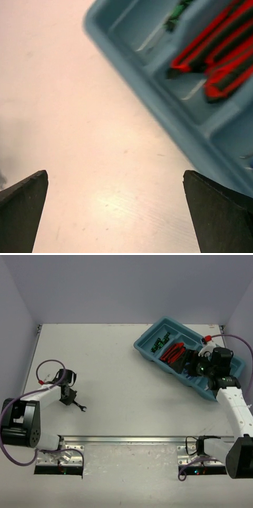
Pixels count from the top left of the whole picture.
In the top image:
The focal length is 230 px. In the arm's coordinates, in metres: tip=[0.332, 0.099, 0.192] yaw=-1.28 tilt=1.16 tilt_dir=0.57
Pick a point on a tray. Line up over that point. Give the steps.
Tray: at (103, 26)
Where the gripper would land: (193, 184)
Gap right in the image ≈ -0.098 m
Gap up in the image ≈ 0.247 m
Image right, in the arm's axes = (cos(yaw), sin(yaw)) = (cos(-1.28), sin(-1.28)) = (0.287, -0.958)
Image up, in the arm's axes = (-sin(yaw), cos(yaw)) = (0.958, 0.287)
Move = gap right × image right + gap up × image up = -0.098 × (0.287, -0.958) + 0.247 × (0.958, 0.287) = (0.208, 0.165) m
Goal = tip + move = (0.332, 0.099) + (0.208, 0.165) = (0.540, 0.264) m
Length of the move = √(0.208² + 0.165²) = 0.265 m
Lined up already (within 0.02 m)? 0.265 ≥ 0.02, so no
